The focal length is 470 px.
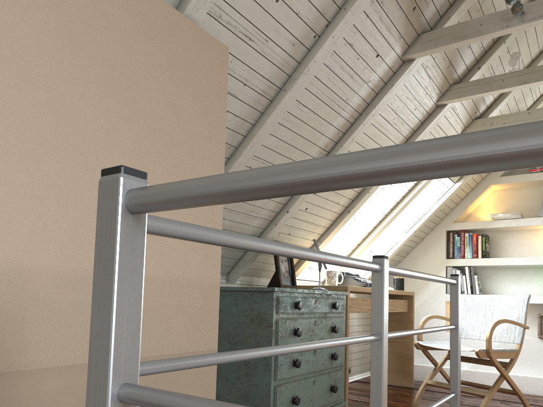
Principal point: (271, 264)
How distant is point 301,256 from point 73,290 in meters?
0.57

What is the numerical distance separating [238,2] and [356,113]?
978mm

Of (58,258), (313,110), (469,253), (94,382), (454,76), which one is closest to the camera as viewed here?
(94,382)

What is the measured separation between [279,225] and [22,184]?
1.75 m

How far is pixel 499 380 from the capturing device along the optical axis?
2846 millimetres

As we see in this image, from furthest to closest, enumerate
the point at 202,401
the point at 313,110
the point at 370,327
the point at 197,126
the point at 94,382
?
the point at 370,327 > the point at 313,110 > the point at 197,126 > the point at 94,382 > the point at 202,401

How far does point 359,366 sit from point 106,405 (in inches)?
163

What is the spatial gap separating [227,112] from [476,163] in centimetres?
172

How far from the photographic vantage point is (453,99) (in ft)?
8.73

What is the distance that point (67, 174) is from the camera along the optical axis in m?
1.07

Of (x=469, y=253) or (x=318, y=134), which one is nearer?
(x=318, y=134)

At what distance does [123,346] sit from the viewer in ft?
1.34

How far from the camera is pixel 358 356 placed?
4326 mm

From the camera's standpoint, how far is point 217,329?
4.87 feet

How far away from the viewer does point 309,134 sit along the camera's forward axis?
88.8 inches

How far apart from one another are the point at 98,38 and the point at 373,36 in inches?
51.0

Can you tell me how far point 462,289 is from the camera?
4.21 m

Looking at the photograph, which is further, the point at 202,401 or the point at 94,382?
the point at 94,382

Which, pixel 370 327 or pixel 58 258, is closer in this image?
pixel 58 258

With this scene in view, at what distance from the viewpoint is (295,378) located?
2.34 metres

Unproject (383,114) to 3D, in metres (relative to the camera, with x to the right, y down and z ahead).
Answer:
(0.60, -0.80, 2.49)

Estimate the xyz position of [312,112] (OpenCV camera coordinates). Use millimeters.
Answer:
(187, -697, 2146)

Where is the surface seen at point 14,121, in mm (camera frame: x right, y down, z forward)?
(-535, -298, 971)
